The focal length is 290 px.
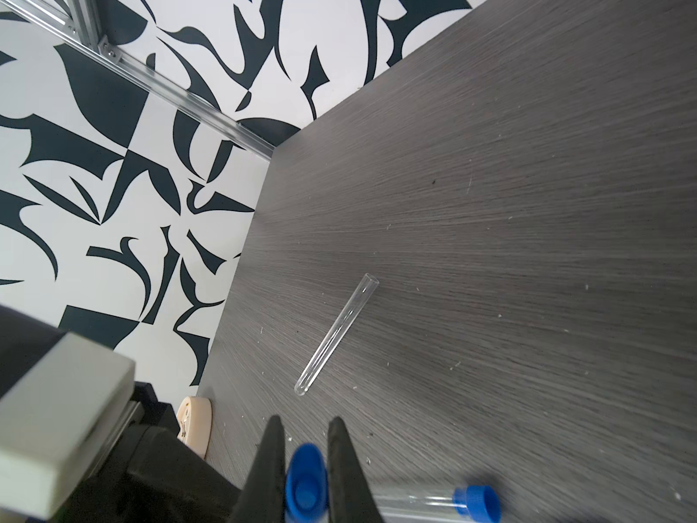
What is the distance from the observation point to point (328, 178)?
1.458ft

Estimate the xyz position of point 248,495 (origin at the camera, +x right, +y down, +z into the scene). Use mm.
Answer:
(-23, 51, 65)

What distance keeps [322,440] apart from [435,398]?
0.426 ft

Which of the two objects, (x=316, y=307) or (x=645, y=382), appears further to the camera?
(x=316, y=307)

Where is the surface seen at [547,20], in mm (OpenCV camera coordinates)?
(150, -172, 243)

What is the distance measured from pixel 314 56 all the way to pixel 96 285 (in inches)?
22.30

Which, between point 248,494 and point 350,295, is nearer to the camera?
point 248,494

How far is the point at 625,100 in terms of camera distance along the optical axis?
18.5 cm

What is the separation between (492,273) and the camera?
8.21 inches

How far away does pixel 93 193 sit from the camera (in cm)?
52.1

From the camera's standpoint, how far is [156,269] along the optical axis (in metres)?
0.594

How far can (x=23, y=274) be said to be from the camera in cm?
46.3

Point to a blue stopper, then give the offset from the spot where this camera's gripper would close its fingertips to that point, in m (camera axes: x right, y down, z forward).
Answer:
(306,484), offset (0.000, -0.002, -0.026)

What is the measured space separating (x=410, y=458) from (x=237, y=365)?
35.2 cm

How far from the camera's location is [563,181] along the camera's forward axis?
195 mm

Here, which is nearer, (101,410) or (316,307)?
(101,410)

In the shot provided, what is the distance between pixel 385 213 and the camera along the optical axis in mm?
315

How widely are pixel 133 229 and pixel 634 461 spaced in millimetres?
727
